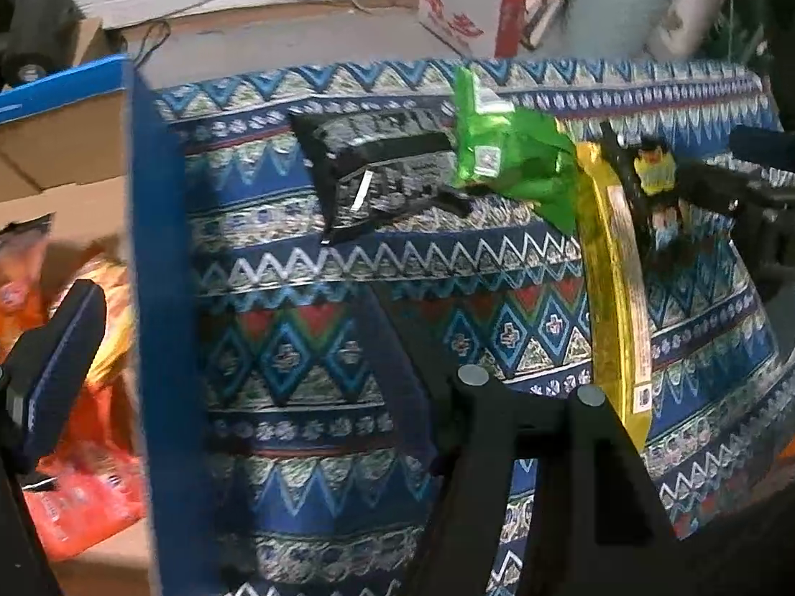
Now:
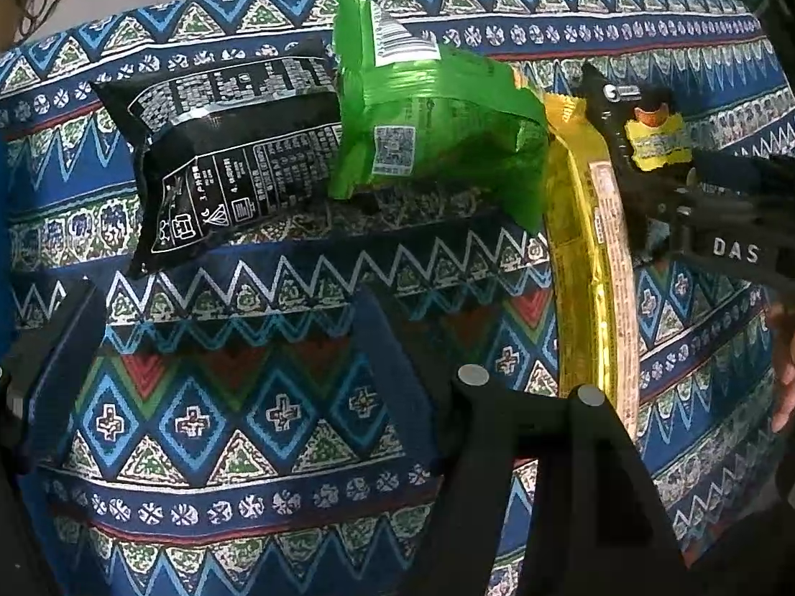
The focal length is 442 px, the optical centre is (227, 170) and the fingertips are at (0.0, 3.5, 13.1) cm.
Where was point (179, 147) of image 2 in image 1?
[354, 160]
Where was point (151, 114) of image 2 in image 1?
[332, 138]
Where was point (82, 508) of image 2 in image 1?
[243, 440]
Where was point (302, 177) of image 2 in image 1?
[432, 182]
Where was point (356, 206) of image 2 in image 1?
[453, 212]
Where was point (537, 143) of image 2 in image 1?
[570, 169]
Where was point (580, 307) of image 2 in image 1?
[605, 289]
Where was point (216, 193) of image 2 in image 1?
[381, 189]
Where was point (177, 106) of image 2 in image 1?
[354, 133]
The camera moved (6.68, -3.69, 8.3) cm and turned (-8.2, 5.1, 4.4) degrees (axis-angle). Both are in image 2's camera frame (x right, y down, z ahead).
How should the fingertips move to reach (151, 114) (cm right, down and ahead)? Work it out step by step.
In image 1: (332, 138)
Lens distortion: small
Corrected for the turn = (332, 138) rotated by (8.2, -5.1, -4.4) degrees = (288, 68)
Parallax in x = 288 - 151 = 137 px
Pixels from centre = 288 - 227 = 61 px
Depth = (focal length * move right - pixels from centre * move ahead) / parallax = (442 * 6.68 - 61 * 8.3) / 137 = (2952.56 - 506.3) / 137 = 2446.26 / 137 = 17.9 cm
Right of the camera = (x - centre x) * depth / focal length = (151 - 227) * 17.9 / 442 = -3.1 cm
Down from the camera = (y - centre y) * depth / focal length = (114 - 170) * 17.9 / 442 = -2.3 cm
Offset = (right, down, depth) - fingertips = (-3.1, -2.3, 17.9) - (0.0, 3.5, 13.1) = (-3.1, -5.8, 4.8) cm
Would closing now pinch that exact spot? no
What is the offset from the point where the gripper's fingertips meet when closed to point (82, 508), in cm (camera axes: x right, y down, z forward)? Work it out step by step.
In image 1: (243, 440)
Lens distortion: too large to triangulate
Depth by eye: about 15.0 cm
Right of the camera: about -6.7 cm
Down from the camera: about 15.5 cm
Offset = (right, down, depth) - fingertips = (-6.7, 15.5, 15.0) - (0.0, 3.5, 13.1) = (-6.7, 12.0, 1.9) cm
Would closing now pinch that exact spot? no
